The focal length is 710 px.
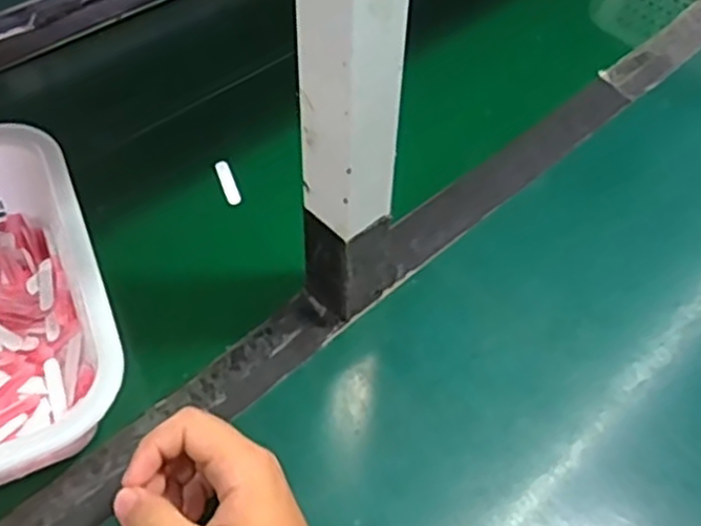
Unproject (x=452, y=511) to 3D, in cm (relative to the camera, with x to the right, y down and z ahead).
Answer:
(6.2, 14.9, 44.1)

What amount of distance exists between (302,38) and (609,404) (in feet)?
1.054

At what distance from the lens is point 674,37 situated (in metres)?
0.771

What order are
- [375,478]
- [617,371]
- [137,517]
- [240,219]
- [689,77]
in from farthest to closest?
1. [689,77]
2. [240,219]
3. [617,371]
4. [375,478]
5. [137,517]

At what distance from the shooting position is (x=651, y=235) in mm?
575

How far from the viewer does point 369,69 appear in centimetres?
34.9

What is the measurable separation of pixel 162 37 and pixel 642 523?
664 millimetres

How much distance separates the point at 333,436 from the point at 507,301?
0.554 feet

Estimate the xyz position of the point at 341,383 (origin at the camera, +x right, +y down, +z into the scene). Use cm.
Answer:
(-0.6, 8.1, 49.2)

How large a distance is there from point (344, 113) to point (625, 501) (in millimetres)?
298

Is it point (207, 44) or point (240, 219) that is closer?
point (240, 219)

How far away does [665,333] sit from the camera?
527mm

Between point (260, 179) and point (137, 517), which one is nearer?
point (137, 517)

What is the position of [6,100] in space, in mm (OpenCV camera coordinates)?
(-354, -169, 727)

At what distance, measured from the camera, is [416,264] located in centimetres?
55.7

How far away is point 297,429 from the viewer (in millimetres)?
469

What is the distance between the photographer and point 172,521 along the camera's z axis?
1.147 ft

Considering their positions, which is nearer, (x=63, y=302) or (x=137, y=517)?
(x=137, y=517)

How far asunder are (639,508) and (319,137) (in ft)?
0.990

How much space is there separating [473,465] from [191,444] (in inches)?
7.27

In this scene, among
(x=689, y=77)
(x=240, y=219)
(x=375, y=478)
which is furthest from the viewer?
(x=689, y=77)

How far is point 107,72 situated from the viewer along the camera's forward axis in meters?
0.776

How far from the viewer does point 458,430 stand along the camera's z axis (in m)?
0.472
